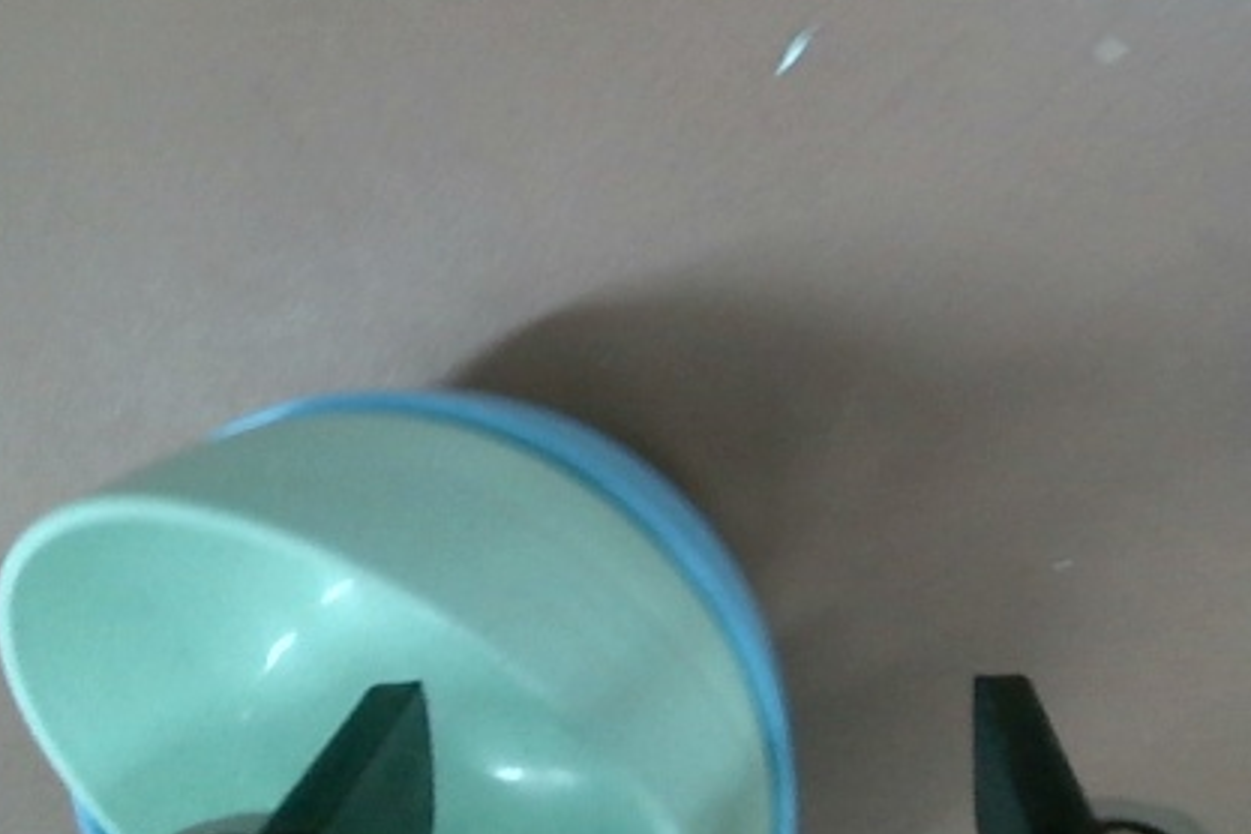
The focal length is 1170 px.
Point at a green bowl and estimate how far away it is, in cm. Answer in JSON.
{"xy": [208, 607], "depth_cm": 21.0}
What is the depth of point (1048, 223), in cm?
21.7
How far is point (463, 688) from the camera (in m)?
0.225
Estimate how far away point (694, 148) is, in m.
0.226
